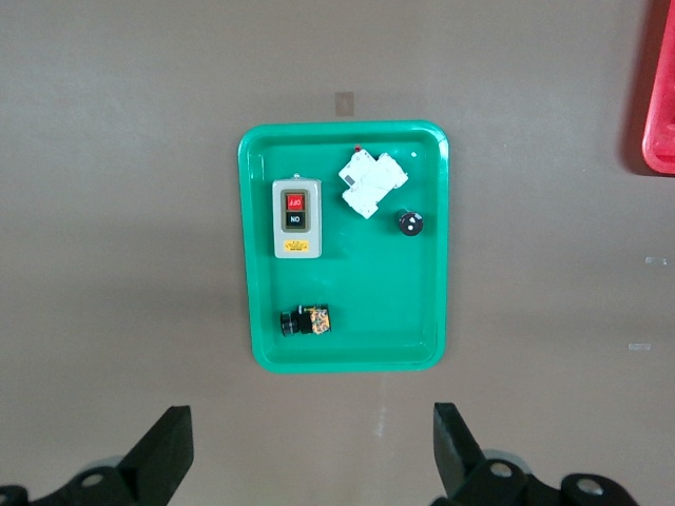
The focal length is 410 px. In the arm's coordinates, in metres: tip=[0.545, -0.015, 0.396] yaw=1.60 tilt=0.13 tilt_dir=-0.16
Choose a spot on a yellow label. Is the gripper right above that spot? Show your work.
Yellow label: pixel (289, 245)
Spot straight below the gripper: (340, 240)
Gap right in the image: about -0.062 m
Gap up in the image: about 0.004 m
Image right, in the arm's axes = (cos(yaw), sin(yaw)) = (cos(1.60), sin(1.60)) = (-0.029, 1.000)
Image up, in the arm's axes = (-sin(yaw), cos(yaw)) = (-1.000, -0.029)
Move = gap right * image right + gap up * image up = -0.062 * (-0.029, 1.000) + 0.004 * (-1.000, -0.029) = (-0.002, -0.062) m
New position = tip + move = (0.545, -0.015) + (-0.002, -0.062) = (0.543, -0.077) m
Distance to move = sqrt((-0.002)^2 + (-0.062)^2) = 0.062 m
Lined up (within 0.02 m)? 0.062 >= 0.02, so no
